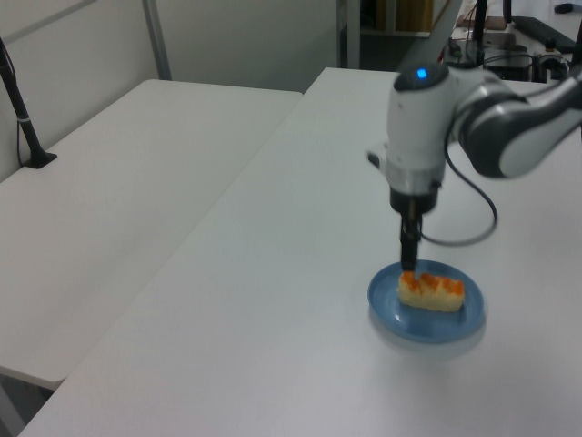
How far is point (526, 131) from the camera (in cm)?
67.2
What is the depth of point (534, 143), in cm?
67.8
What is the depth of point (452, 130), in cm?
77.1
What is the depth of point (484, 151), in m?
0.693
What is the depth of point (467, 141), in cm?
72.4
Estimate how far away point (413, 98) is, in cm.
70.9
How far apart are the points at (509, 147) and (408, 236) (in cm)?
22.2
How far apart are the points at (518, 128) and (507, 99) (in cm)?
5.5
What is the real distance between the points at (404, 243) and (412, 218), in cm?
4.0
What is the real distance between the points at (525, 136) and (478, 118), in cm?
6.3
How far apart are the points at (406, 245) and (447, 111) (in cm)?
22.2
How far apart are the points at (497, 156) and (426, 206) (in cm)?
17.3
